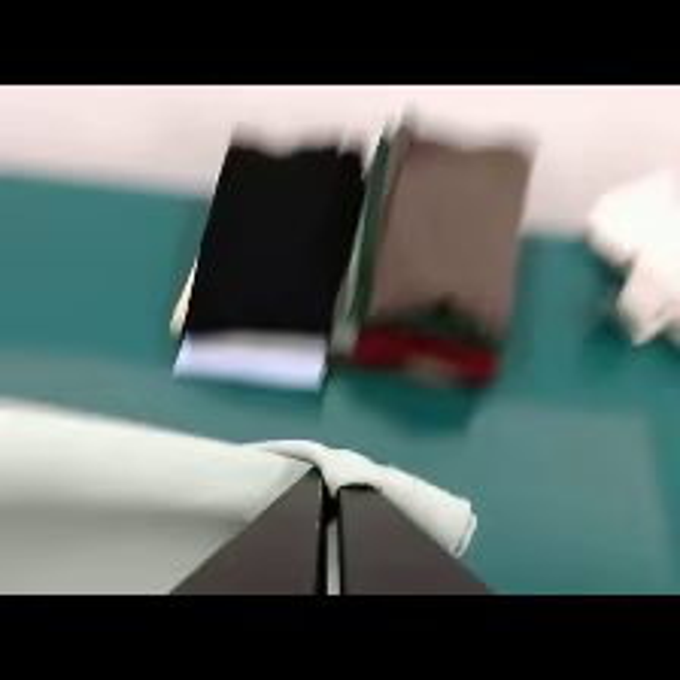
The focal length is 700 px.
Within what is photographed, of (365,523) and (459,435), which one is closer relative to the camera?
(365,523)

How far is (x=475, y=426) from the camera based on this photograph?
0.82 meters

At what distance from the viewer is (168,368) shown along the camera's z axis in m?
0.87

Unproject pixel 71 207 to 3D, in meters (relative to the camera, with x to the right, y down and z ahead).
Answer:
(-0.341, -0.259, 1.061)

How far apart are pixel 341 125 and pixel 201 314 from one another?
376 millimetres

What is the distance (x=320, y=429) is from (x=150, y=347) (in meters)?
0.25

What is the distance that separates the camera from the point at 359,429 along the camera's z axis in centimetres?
81.6

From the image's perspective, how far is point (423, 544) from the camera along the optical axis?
12.0 cm

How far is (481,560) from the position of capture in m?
0.71

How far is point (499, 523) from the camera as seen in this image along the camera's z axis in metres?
0.74

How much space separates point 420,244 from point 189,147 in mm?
428

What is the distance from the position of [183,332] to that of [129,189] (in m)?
0.35

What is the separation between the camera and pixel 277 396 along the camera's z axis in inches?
33.28

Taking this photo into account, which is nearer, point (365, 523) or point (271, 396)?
point (365, 523)

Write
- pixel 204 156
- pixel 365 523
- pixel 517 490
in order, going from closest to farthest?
1. pixel 365 523
2. pixel 517 490
3. pixel 204 156

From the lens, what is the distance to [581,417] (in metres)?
0.84

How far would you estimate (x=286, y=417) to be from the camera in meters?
0.82

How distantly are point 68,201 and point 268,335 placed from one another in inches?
16.95

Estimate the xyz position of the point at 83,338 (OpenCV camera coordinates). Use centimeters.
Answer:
(-27.2, -5.1, 89.5)

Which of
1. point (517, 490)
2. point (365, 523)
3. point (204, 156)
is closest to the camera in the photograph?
point (365, 523)

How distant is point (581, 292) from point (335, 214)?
36.4 centimetres

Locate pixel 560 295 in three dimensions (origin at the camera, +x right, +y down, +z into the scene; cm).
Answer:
(37.1, -11.5, 97.5)
